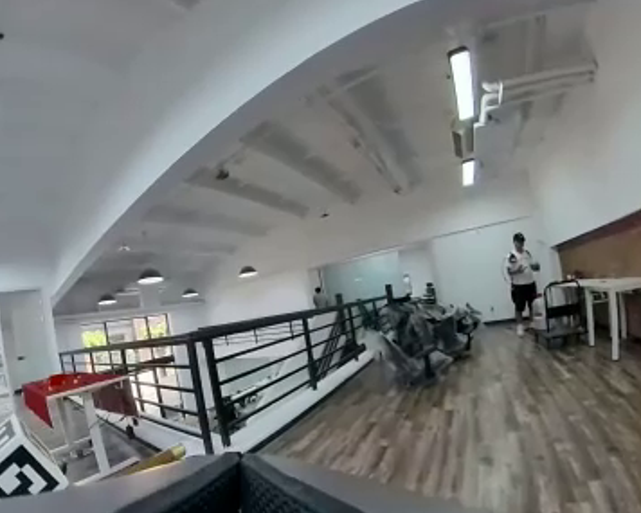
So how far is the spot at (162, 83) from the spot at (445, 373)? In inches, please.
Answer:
159.8
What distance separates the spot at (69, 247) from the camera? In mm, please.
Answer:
2917
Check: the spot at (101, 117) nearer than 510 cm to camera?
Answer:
Yep.
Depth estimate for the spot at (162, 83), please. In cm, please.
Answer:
183.3
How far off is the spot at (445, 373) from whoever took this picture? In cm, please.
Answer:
306.1
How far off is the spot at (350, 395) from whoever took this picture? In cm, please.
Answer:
277.9
